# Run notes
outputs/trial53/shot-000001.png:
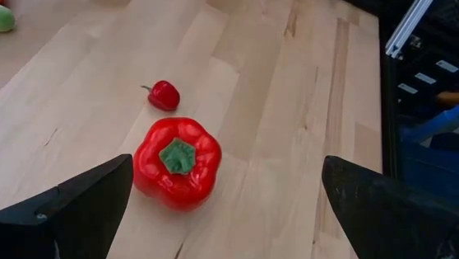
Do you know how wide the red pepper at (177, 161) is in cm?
6.7 centimetres

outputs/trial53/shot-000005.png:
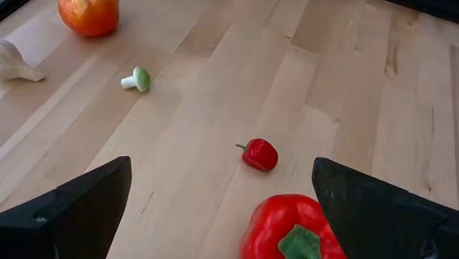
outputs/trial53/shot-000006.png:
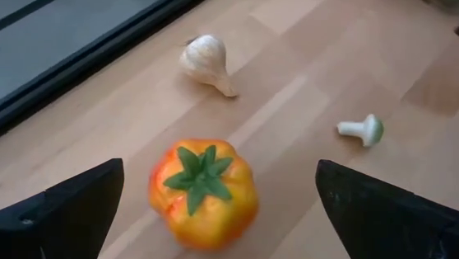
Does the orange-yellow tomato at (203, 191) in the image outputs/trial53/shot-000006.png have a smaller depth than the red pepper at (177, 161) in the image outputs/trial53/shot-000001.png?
Yes

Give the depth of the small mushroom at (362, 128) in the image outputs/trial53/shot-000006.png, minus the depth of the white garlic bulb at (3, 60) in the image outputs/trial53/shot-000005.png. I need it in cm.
-5.6 centimetres

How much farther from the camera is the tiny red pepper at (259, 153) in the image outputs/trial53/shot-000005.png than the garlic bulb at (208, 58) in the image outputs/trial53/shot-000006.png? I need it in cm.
3.6 centimetres

